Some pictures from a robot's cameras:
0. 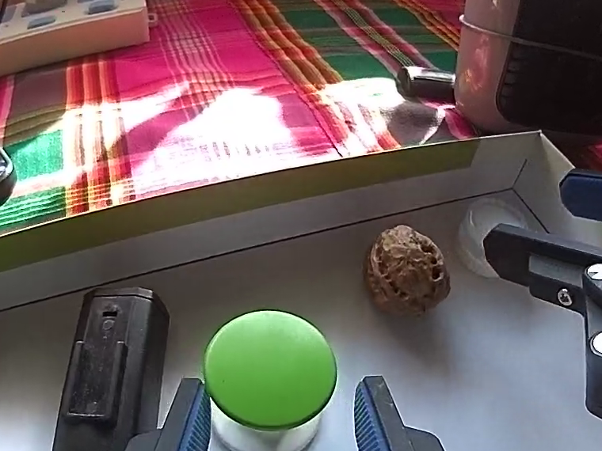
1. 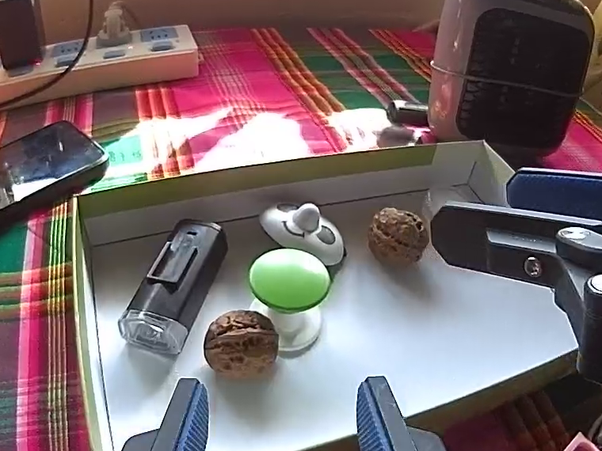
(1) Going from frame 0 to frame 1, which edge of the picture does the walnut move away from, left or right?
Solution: right
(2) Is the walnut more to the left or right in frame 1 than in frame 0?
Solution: left
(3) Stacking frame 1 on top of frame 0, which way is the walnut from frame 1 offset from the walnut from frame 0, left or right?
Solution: left
